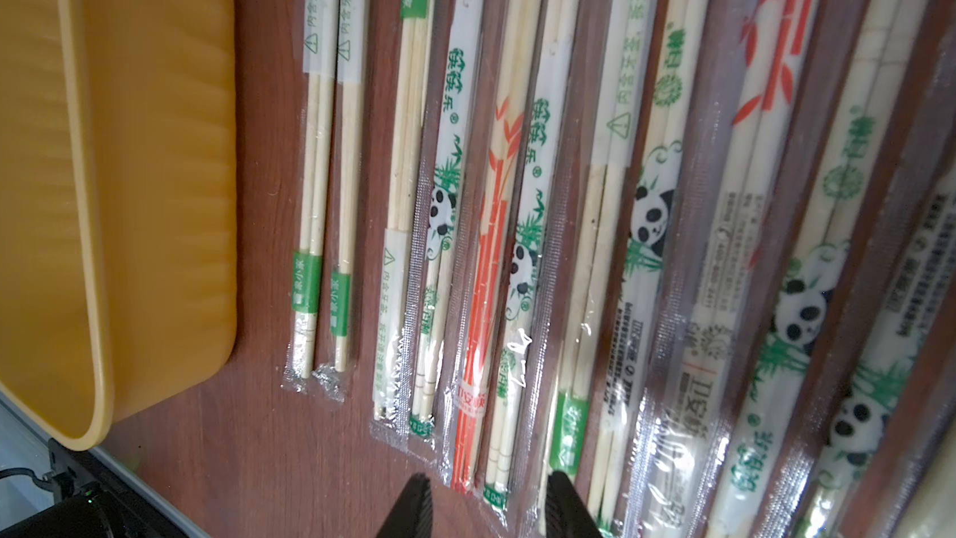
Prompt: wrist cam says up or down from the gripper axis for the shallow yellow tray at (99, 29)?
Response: up

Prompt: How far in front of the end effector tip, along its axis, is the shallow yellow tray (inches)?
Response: 3.1 in

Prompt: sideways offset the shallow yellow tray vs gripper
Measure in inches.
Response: left by 5.1 in

